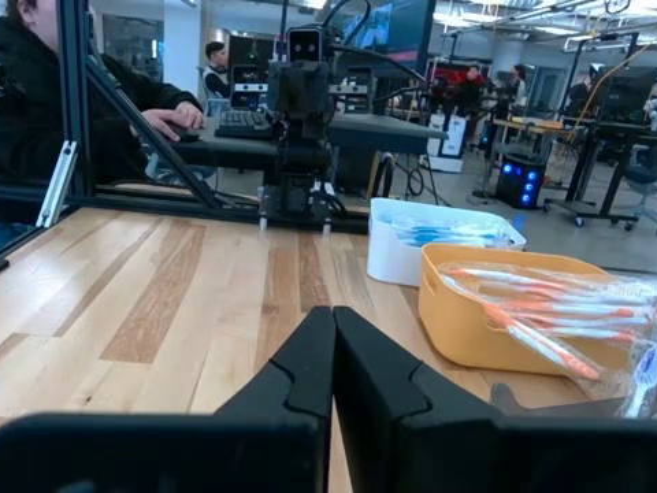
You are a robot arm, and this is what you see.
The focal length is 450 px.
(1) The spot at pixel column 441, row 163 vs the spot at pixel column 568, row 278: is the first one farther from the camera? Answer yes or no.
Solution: yes
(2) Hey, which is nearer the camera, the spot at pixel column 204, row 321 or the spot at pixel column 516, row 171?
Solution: the spot at pixel column 204, row 321
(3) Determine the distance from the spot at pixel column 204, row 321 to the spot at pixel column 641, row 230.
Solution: 4.88m
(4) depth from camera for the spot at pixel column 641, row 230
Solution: 4.30m
